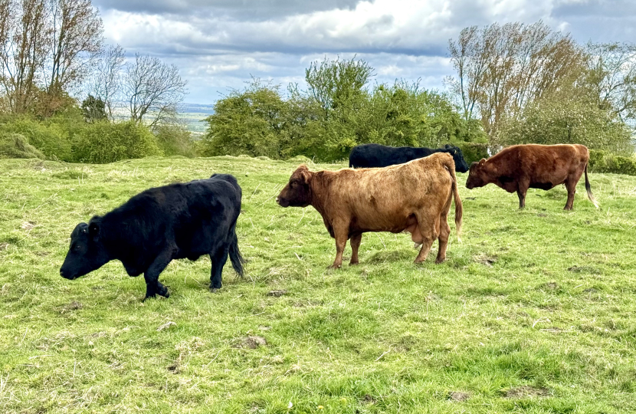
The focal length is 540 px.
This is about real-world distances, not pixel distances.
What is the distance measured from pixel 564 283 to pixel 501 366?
329 cm

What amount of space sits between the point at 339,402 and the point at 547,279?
4919 millimetres

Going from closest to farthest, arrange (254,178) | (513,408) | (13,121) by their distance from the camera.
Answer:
(513,408)
(254,178)
(13,121)

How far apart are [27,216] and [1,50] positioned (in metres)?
32.3

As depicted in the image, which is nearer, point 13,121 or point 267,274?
point 267,274

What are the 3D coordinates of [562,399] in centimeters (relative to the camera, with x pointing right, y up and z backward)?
(205, -161, -455)

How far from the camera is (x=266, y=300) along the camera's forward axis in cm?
778

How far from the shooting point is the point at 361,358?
5715 millimetres

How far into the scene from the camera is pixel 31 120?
36.0 m

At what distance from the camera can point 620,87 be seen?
148ft

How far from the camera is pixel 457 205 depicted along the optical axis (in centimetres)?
971

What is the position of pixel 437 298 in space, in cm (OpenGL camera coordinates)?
(165, -126, -747)

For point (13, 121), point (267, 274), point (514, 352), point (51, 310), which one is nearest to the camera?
point (514, 352)

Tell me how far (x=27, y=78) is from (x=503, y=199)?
124 feet

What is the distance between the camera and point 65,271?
7859mm

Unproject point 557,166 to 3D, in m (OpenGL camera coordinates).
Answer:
(6.51, 1.09, -14.76)

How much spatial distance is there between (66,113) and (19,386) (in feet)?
142

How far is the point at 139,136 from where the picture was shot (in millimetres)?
34906

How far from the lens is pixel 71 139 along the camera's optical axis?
3578cm

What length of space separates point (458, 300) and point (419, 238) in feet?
7.64

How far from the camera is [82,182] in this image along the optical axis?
57.2 ft

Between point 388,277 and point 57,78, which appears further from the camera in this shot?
point 57,78

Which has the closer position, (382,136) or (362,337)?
(362,337)
